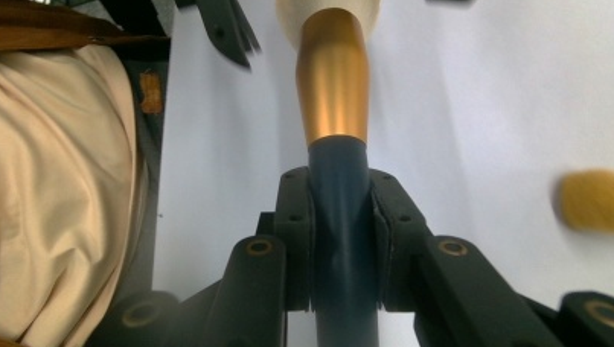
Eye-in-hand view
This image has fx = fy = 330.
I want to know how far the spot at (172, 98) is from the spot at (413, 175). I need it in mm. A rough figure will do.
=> It's about 148 millimetres.
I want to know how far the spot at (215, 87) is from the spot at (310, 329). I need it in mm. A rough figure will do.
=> It's about 146 millimetres.
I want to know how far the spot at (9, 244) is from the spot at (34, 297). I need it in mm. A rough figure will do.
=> It's about 42 millimetres.
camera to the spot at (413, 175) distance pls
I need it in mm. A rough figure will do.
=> 174 millimetres or so.
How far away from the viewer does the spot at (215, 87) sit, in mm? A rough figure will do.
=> I'd estimate 200 millimetres.
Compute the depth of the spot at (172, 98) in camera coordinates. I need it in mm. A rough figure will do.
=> The camera is 202 millimetres from the spot at (172, 98).
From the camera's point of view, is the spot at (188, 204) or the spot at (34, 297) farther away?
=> I'd go with the spot at (34, 297).
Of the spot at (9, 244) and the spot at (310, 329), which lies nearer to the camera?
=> That would be the spot at (310, 329).
